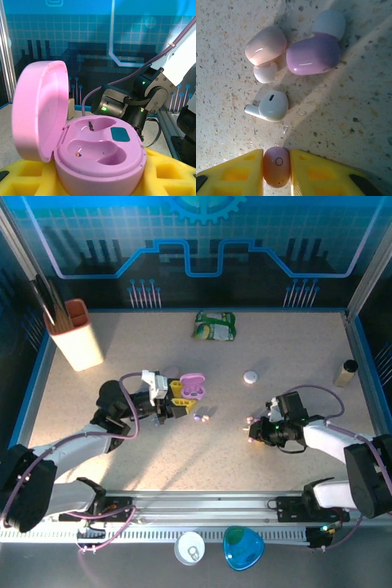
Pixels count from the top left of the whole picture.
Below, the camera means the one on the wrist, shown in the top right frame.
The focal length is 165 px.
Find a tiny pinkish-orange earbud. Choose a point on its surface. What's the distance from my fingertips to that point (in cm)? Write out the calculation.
Where the fingertips would meet: at (277, 157), depth ~ 9.3 cm
Tiny pinkish-orange earbud: at (276, 169), depth ~ 8.6 cm
Ahead = object depth - fingertip depth = 8.6 - 9.3 = -0.7 cm
Right of the fingertips ~ 0.0 cm
Down from the fingertips ~ 0.4 cm
Straight-line distance = sqrt(ahead**2 + right**2 + down**2) = sqrt((-0.7)**2 + 0.0**2 + 0.4**2) = 0.8 cm
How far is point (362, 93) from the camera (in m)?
0.064
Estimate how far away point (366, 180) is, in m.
0.058
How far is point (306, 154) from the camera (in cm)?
8.1
